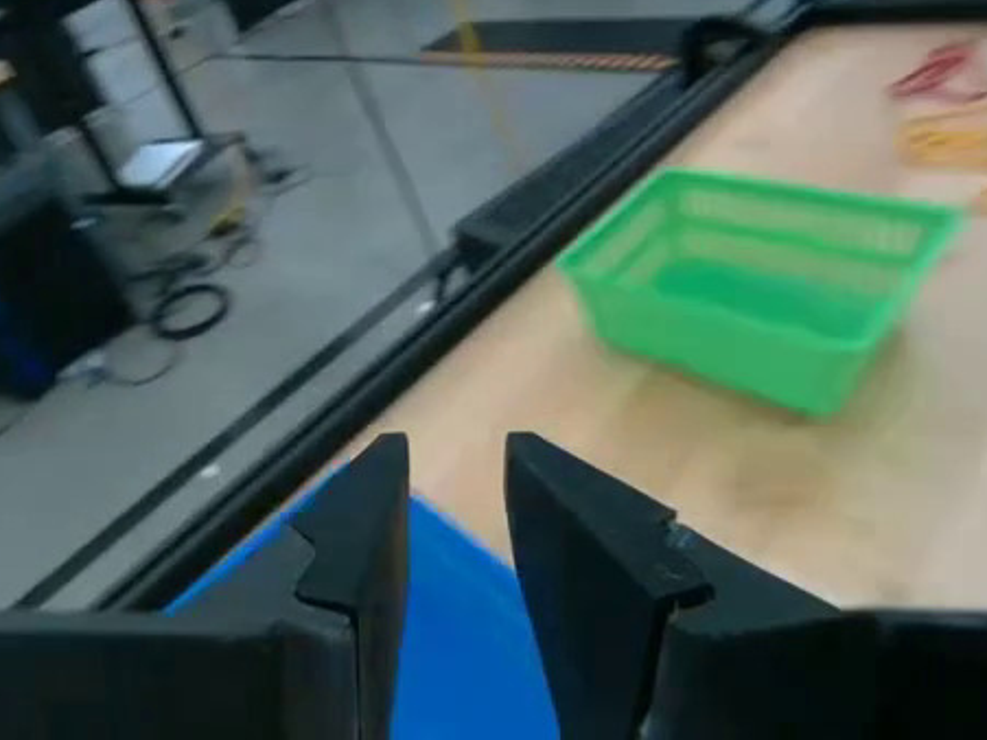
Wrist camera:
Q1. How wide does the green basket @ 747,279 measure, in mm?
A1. 153 mm

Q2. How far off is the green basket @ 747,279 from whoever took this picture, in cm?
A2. 40.2 cm

